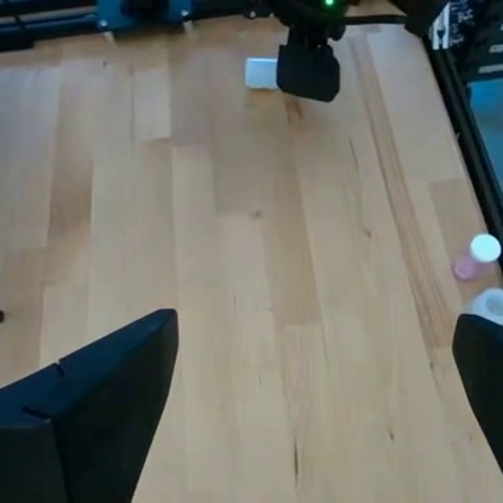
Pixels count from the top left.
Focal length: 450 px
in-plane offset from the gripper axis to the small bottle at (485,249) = right by 18 cm, down by 8 cm
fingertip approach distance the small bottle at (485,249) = 28 cm
